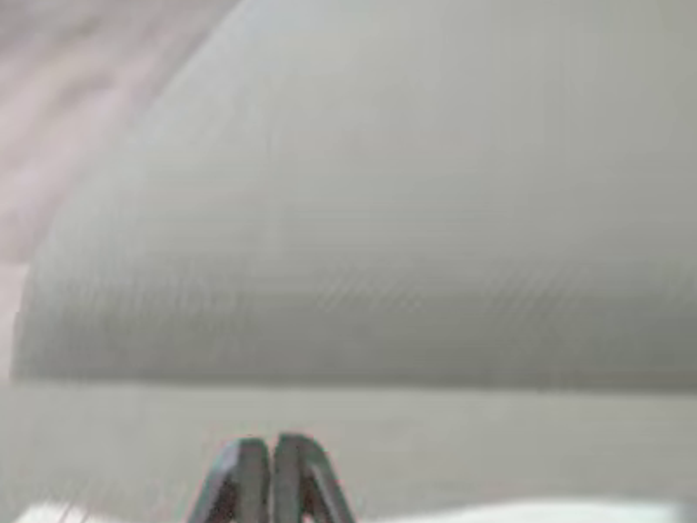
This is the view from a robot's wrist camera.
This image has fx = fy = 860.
- farther from camera (the spot at (86, 63) vs the spot at (213, 152)): the spot at (86, 63)
- the spot at (490, 246) camera range: 16.9 inches
- depth of the spot at (445, 412): 10.9 inches
- closest to lens, the spot at (391, 18) or the spot at (98, 199): the spot at (98, 199)
- the spot at (258, 283) distance from lens: 17.0 inches
